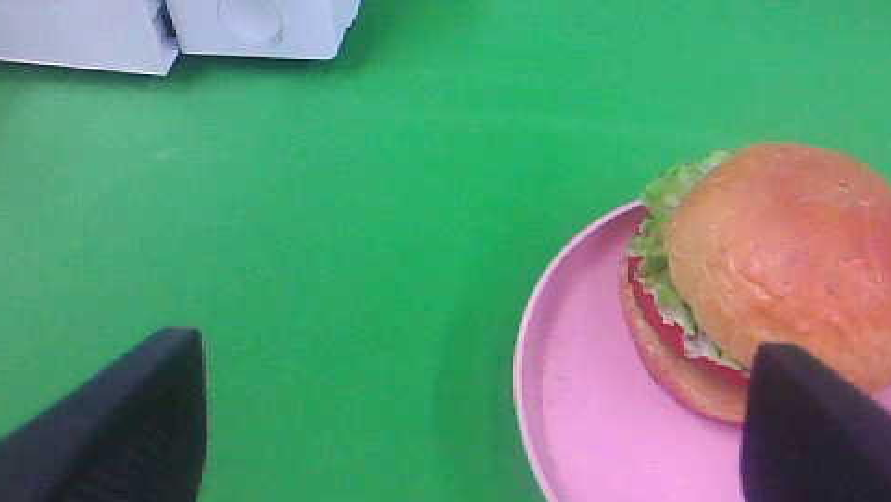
### how far ahead of the gripper tips is the burger seen at (786,273) along its axis
I need it in centimetres. Return JSON.
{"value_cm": 19.0}

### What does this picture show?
A burger with lettuce sits on a pink plate on a green surface, with part of a white object at the top left and two dark gripper fingers at the bottom.

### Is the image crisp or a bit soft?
The image is a bit soft and grainy, and the dark gripper fingers look blurry.

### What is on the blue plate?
The plate is pink, not blue; it holds a burger.

